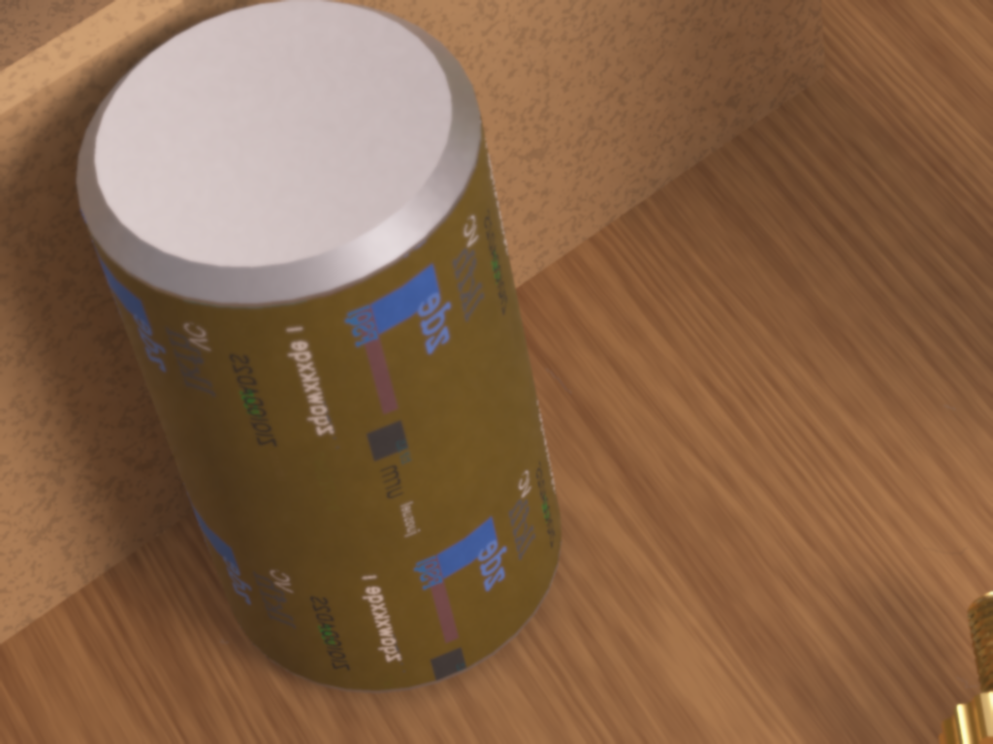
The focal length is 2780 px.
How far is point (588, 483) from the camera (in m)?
0.54
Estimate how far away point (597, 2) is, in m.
0.54
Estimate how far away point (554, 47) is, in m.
0.54
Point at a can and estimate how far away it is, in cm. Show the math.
Position in the image: (331, 336)
Opposite edges: (157, 413), (513, 280)
Size in the image = √((513 − 157)² + (413 − 280)²) = 380 px
True size ≈ 6.4 cm
Distance from the camera = focal length × true size ÷ size in the image = 2780 × 6.4 ÷ 380 = 46.8 cm
